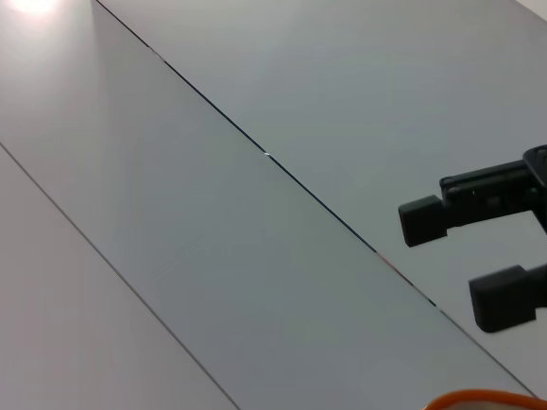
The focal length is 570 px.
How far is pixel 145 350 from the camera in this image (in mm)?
639

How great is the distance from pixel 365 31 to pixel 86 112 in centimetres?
43.6

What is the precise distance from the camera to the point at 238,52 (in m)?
0.978

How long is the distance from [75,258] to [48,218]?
2.57 inches

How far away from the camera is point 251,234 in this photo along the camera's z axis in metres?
0.832

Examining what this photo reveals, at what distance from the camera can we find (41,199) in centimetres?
71.8

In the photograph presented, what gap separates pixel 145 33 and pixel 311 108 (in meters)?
0.352

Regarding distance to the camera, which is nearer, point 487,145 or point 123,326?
point 123,326

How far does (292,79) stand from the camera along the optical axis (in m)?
0.943

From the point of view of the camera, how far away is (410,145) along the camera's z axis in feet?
2.830

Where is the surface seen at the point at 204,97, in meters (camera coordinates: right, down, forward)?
(-0.120, -0.187, 1.006)

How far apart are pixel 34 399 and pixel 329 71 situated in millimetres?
624

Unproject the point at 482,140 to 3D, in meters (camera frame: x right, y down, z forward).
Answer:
(0.286, -0.089, 0.806)

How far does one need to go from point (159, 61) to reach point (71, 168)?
33.5cm

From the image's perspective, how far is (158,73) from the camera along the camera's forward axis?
1007 millimetres

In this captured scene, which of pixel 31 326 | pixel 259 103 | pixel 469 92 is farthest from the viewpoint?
pixel 259 103

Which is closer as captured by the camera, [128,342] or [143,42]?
[128,342]

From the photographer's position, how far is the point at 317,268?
33.06 inches

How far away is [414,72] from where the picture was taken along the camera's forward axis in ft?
2.759

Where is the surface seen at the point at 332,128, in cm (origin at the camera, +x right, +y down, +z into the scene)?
(9.3, -12.3, 92.2)

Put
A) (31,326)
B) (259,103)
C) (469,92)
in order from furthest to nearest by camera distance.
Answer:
(259,103) > (469,92) > (31,326)

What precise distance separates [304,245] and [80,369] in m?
0.382
